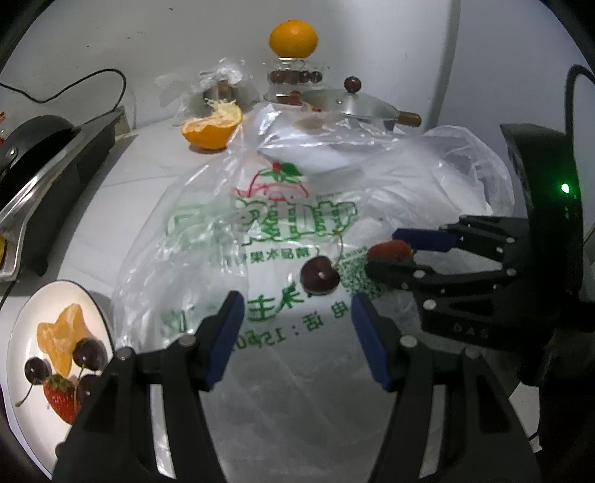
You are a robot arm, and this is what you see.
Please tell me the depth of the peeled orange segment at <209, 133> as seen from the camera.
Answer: approximately 274 mm
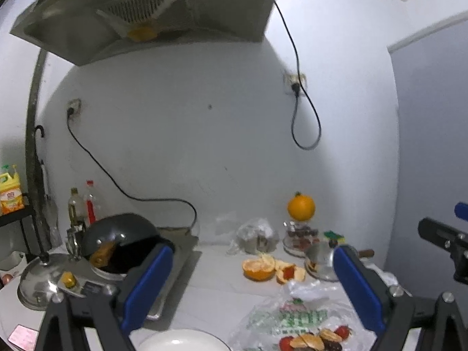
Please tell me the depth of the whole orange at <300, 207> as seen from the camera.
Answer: approximately 666 mm
